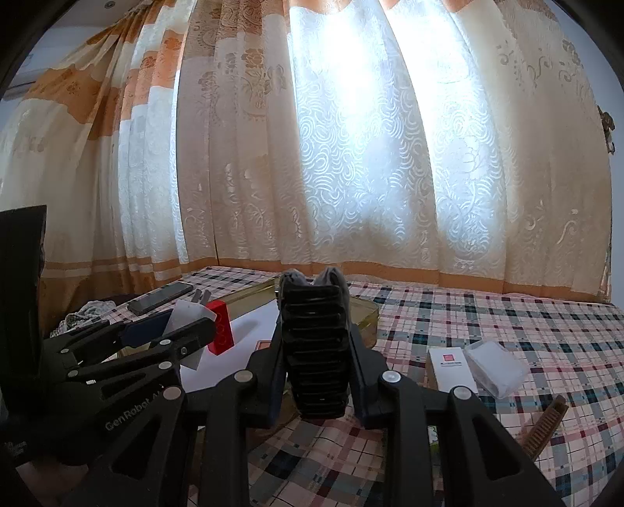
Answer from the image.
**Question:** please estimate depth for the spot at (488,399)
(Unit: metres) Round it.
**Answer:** Its depth is about 0.17 m.

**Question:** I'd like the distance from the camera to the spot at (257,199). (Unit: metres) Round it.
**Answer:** I'd estimate 0.56 m.

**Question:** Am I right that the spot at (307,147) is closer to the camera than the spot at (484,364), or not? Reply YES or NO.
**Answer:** NO

